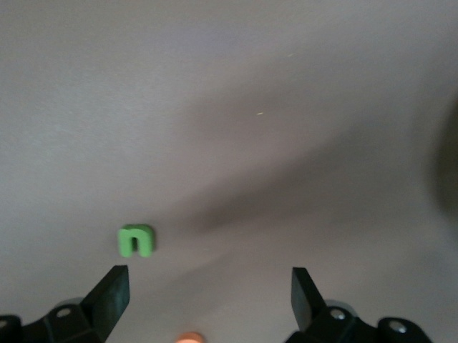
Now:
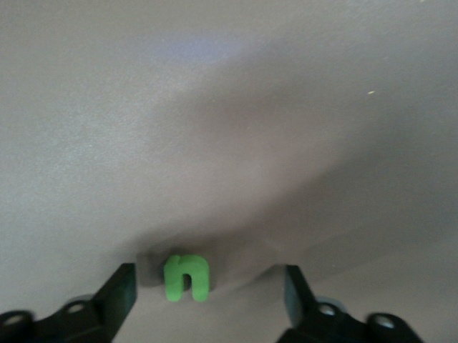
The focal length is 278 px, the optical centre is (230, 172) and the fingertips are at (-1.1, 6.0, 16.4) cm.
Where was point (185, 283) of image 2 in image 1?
[133, 244]
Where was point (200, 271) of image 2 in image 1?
[145, 236]
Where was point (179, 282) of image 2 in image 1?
[129, 243]
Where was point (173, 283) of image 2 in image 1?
[124, 243]
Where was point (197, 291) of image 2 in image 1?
[143, 249]
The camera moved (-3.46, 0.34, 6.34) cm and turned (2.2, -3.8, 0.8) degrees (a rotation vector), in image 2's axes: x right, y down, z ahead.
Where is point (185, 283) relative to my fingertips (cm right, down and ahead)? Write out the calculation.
Match in image 1: (133, 244)
Lens distortion: small
Corrected for the turn = (133, 244) rotated by (-2.2, 3.8, -0.8) degrees = (153, 255)
Parallax in x = 153 - 185 = -32 px
Pixels from centre = 153 - 230 = -77 px
Depth = (focal length * move right - pixels from centre * move ahead) / parallax = (278 * (-3.46) - (-77) * 6.34) / (-32) = (-961.88 - (-488.18)) / (-32) = -473.7 / (-32) = 14.8 cm
Right of the camera = (x - centre x) * depth / focal length = (185 - 230) * 14.8 / 278 = -2.4 cm
Down from the camera = (y - centre y) * depth / focal length = (283 - 172) * 14.8 / 278 = 5.9 cm
Offset = (right, down, depth) - fingertips = (-2.4, 5.9, 14.8) - (-1.1, 6.0, 16.4) = (-1.3, -0.1, -1.6) cm
Is that point where the fingertips would close? yes
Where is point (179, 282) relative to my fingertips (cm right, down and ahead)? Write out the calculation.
Match in image 1: (129, 243)
Lens distortion: small
Corrected for the turn = (129, 243) rotated by (-2.2, 3.8, -0.8) degrees = (150, 254)
Parallax in x = 150 - 179 = -29 px
Pixels from centre = 150 - 230 = -80 px
Depth = (focal length * move right - pixels from centre * move ahead) / parallax = (278 * (-3.46) - (-80) * 6.34) / (-29) = (-961.88 - (-507.2)) / (-29) = -454.68 / (-29) = 15.7 cm
Right of the camera = (x - centre x) * depth / focal length = (179 - 230) * 15.7 / 278 = -2.9 cm
Down from the camera = (y - centre y) * depth / focal length = (282 - 172) * 15.7 / 278 = 6.2 cm
Offset = (right, down, depth) - fingertips = (-2.9, 6.2, 15.7) - (-1.1, 6.0, 16.4) = (-1.8, 0.2, -0.7) cm
Is that point where the fingertips would close? yes
